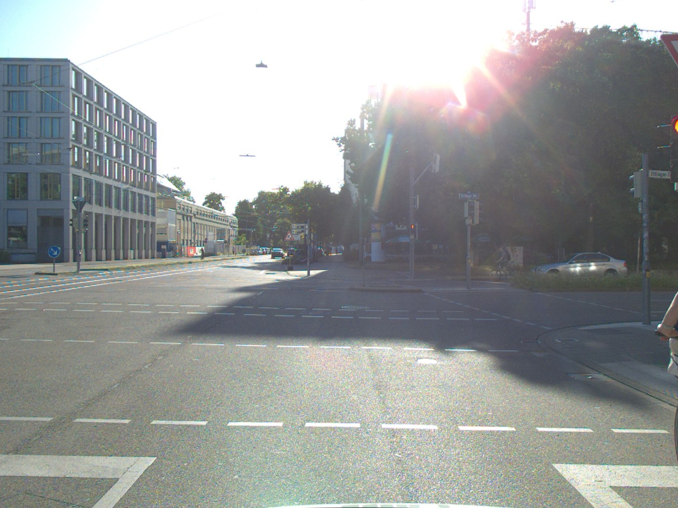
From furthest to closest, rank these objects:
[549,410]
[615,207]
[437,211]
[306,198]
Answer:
[306,198]
[437,211]
[615,207]
[549,410]

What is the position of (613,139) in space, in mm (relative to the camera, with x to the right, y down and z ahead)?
(17145, -6852, 42146)

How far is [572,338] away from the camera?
1250cm

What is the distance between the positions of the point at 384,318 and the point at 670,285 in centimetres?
1348

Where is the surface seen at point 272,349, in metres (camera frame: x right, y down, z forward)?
(-1.06, 1.44, 10.87)

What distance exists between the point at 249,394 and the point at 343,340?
4.53 meters

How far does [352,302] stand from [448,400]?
12734 millimetres

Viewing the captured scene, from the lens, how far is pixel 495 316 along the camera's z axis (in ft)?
54.3

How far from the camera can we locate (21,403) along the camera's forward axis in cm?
694

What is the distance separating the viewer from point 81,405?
22.3 ft

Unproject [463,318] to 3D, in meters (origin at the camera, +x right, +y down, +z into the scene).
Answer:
(2.98, 1.48, 16.25)

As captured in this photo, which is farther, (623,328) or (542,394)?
(623,328)

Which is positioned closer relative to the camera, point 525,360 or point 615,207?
point 525,360

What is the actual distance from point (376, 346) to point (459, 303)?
9.10 metres

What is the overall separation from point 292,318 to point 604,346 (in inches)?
279

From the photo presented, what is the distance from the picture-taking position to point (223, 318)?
1535 cm

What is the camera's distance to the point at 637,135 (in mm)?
43047

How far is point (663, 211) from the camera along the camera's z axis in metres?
40.7

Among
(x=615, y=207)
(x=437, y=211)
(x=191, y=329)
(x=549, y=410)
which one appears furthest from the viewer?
(x=437, y=211)

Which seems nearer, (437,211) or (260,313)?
(260,313)

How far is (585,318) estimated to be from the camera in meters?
16.2

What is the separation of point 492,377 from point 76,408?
507 cm

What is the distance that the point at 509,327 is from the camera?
568 inches
